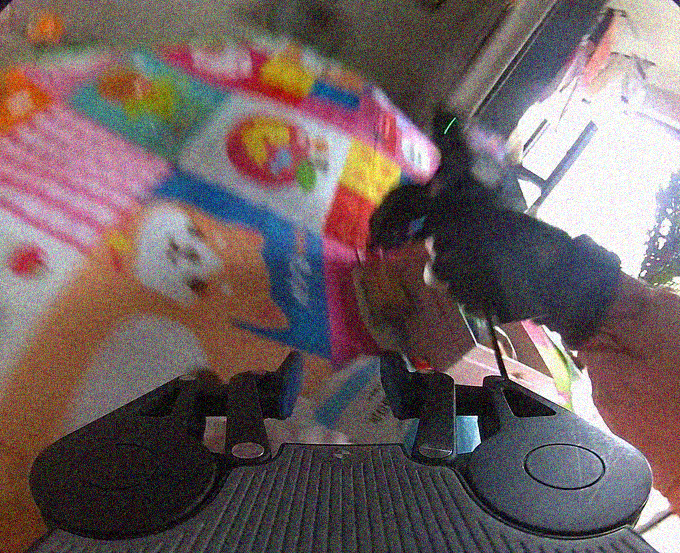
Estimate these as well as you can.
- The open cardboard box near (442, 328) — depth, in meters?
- I'd say 0.309 metres.
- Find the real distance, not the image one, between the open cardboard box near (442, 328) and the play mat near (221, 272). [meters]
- It's about 0.216 metres.
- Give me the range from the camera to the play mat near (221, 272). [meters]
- Depth: 0.247 metres.
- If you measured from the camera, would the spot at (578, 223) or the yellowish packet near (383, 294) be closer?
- I'd say the yellowish packet near (383, 294).
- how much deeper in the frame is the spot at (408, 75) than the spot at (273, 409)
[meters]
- That's about 0.987 metres.
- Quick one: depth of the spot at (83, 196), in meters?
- Somewhere near 0.198 metres.
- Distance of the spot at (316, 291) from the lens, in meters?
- Roughly 0.308 metres.
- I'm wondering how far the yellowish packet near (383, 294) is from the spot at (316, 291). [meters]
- Roughly 0.087 metres in a straight line.
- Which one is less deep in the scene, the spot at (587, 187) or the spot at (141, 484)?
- The nearer one is the spot at (141, 484).
